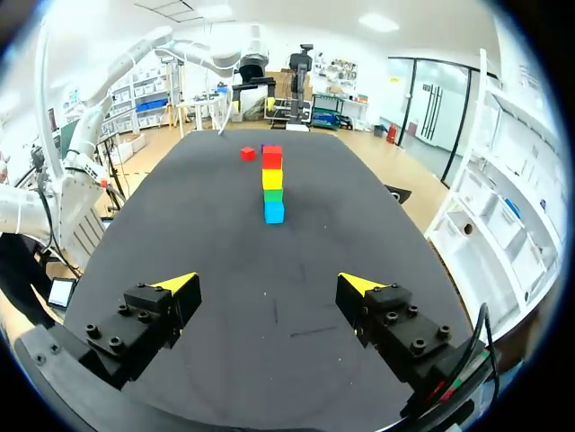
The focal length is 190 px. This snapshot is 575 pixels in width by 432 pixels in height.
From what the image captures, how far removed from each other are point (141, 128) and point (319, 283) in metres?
5.647

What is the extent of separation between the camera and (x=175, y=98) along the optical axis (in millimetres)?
3545

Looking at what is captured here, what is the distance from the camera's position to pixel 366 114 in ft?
12.643

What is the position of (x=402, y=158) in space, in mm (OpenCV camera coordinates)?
(2348, -941, 2849)

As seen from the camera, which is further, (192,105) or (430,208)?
(192,105)

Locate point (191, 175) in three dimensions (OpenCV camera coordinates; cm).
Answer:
(-21.5, -8.7, 45.0)

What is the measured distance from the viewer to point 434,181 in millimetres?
2326

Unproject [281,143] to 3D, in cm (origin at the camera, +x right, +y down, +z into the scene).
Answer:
(2.1, -23.8, 65.5)

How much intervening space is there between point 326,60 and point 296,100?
211.2cm

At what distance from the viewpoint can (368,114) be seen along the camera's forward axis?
384.6 cm

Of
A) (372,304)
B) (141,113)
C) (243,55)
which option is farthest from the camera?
(141,113)

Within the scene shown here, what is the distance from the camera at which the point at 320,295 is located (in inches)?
8.97

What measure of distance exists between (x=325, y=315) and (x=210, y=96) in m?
2.971

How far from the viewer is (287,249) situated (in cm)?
28.9

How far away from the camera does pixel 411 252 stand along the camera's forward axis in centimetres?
28.1

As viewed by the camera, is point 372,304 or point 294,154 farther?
point 294,154

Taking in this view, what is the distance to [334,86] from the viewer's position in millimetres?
3486

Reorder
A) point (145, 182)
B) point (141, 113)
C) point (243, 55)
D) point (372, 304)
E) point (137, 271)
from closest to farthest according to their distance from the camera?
point (372, 304)
point (137, 271)
point (145, 182)
point (243, 55)
point (141, 113)

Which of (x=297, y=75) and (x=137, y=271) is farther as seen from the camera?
(x=297, y=75)

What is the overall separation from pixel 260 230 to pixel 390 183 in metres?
2.328

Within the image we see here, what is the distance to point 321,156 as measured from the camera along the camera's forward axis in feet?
1.918

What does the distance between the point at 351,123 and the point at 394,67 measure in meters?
1.959

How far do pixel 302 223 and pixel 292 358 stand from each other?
0.737 feet
